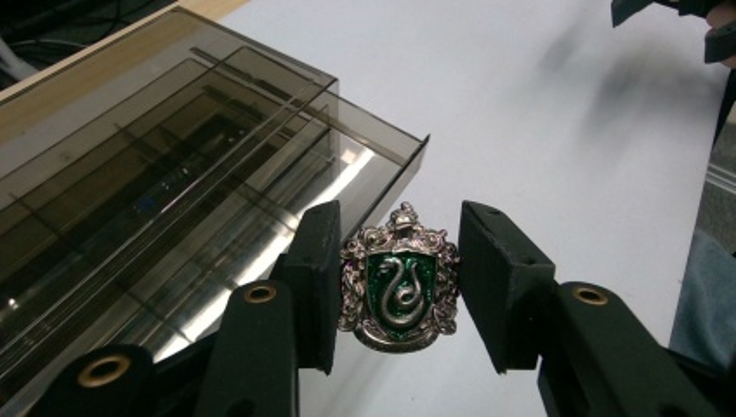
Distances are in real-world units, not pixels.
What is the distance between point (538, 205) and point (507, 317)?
10.49 inches

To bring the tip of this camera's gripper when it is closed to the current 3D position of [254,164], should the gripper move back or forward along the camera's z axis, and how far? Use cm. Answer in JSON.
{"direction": "forward", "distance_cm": 8.2}

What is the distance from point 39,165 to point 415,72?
0.32 m

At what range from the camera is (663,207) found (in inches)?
12.48

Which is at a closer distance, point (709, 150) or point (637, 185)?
point (637, 185)

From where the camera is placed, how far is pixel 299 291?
0.07m

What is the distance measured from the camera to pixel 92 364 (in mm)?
55

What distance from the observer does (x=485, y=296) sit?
80mm

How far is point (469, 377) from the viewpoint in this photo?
23.6 centimetres

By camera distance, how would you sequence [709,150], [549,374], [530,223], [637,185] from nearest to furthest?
[549,374]
[530,223]
[637,185]
[709,150]

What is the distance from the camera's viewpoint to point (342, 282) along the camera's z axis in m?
0.09

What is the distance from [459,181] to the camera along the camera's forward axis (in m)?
0.32

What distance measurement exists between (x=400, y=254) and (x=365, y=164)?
238 millimetres

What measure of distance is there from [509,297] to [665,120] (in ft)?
1.39

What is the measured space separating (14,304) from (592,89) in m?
0.51

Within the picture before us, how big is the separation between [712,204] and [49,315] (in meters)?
1.61

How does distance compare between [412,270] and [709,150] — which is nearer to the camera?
[412,270]

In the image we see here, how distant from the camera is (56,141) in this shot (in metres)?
0.23

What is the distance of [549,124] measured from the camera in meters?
0.36

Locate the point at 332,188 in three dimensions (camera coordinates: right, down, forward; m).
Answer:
(-0.028, -0.016, 0.297)

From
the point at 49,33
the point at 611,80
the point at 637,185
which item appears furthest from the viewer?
the point at 49,33

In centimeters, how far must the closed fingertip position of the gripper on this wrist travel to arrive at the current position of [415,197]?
19.7

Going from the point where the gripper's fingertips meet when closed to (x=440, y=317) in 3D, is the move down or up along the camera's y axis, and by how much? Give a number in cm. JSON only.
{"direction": "down", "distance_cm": 1.8}

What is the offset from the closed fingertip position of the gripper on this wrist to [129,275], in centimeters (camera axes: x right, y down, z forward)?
(-11.1, 2.1, 4.5)

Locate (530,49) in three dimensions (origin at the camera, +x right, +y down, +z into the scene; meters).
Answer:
(0.184, -0.181, 0.425)

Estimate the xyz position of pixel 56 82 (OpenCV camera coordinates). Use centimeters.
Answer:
(-18.4, -7.5, 22.1)

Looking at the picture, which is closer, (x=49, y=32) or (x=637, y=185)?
(x=637, y=185)
